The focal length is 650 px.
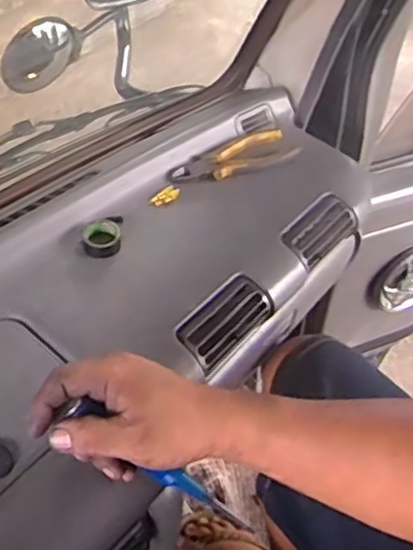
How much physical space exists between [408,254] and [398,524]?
804mm

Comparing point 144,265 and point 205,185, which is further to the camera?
point 205,185

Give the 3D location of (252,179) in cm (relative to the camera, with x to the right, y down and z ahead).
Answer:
(5.4, -11.4, 76.4)

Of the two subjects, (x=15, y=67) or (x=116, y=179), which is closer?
(x=116, y=179)

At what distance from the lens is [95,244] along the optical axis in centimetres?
67.1

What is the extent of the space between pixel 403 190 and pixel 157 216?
517mm

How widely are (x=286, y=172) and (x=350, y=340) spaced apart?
87.8 centimetres

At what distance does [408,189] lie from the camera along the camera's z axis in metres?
1.068

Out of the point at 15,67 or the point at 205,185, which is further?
the point at 15,67

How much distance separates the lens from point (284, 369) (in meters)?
0.725

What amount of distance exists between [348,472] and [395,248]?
143.2 cm

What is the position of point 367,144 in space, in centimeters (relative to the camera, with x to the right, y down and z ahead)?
(23.8, -19.5, 95.8)

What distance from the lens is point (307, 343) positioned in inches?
28.85

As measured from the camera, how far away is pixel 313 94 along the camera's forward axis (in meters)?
0.843

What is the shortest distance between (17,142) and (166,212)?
201mm

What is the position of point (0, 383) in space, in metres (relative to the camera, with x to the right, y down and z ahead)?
(-0.181, 0.094, 0.573)

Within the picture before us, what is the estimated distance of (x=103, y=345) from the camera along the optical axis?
598 mm

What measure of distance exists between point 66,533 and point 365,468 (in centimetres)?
22.9

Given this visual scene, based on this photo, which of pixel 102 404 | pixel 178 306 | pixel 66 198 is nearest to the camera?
pixel 102 404

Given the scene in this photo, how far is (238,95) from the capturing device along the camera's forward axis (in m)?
0.852

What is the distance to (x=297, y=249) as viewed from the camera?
2.338ft

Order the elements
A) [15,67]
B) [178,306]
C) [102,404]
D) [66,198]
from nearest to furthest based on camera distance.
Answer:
[102,404], [178,306], [66,198], [15,67]

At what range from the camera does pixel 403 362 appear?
2151 millimetres
